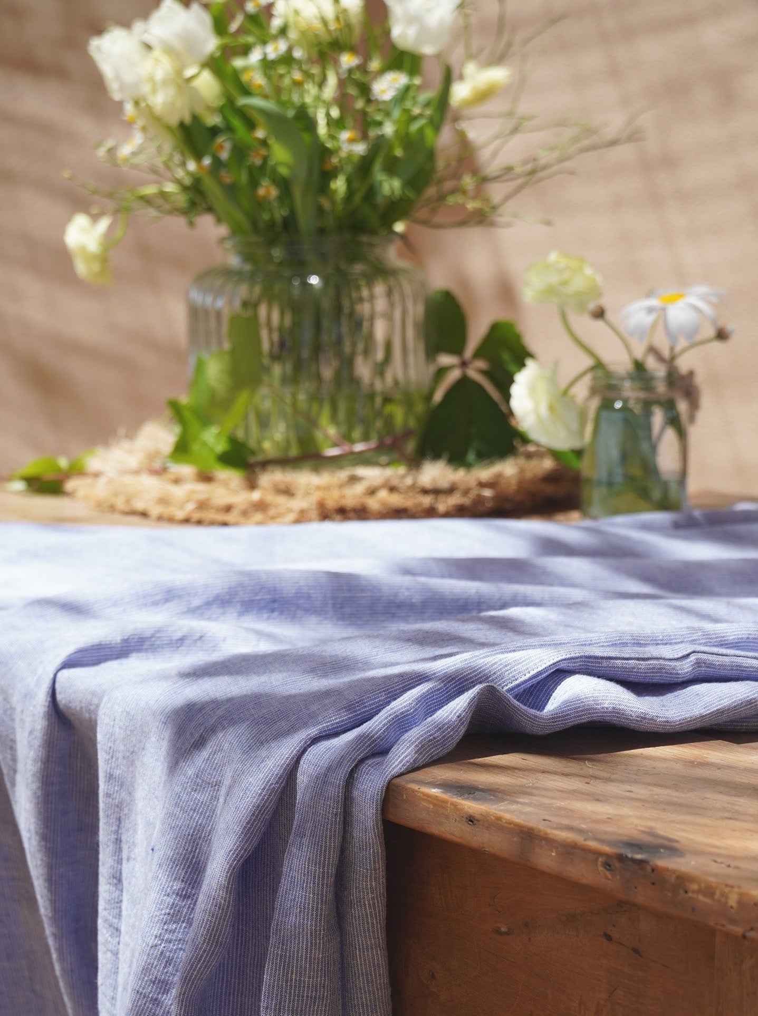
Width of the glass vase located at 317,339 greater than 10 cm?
Yes.
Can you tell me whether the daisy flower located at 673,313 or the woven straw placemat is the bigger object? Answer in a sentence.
The woven straw placemat is bigger.
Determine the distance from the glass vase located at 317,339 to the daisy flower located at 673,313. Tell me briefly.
~26.9 cm
